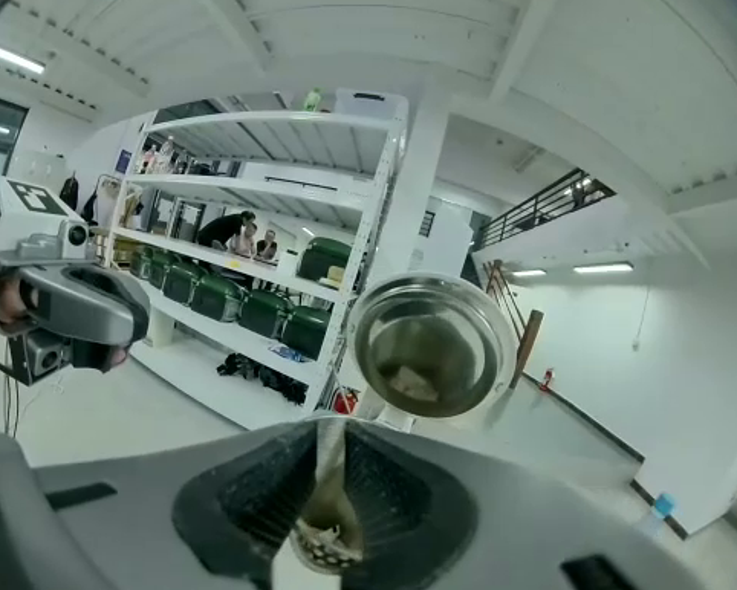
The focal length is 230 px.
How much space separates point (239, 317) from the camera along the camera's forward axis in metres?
1.31

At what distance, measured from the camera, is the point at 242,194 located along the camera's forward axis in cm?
121.2

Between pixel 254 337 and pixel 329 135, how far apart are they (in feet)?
4.02

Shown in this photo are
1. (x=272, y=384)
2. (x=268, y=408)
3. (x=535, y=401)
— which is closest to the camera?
(x=268, y=408)

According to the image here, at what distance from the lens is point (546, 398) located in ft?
10.99

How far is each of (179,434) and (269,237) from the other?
357.2 centimetres

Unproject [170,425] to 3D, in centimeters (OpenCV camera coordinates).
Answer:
(-114.2, 76.3, 93.3)

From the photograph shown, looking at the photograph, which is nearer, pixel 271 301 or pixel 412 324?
pixel 412 324

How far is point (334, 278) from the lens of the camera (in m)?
1.15

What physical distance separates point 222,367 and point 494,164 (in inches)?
302.94

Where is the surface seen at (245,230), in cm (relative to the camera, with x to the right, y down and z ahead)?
(-181.5, -100.2, 310.6)

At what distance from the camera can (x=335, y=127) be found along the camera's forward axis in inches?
41.22

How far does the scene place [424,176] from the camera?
1.40m

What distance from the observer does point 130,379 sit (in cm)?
105.0

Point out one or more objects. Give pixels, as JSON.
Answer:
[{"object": "tea bag", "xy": [318, 514]}]

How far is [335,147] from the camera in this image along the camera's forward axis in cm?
128.3

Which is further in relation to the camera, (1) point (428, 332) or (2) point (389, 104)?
(2) point (389, 104)

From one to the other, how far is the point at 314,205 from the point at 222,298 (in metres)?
0.76
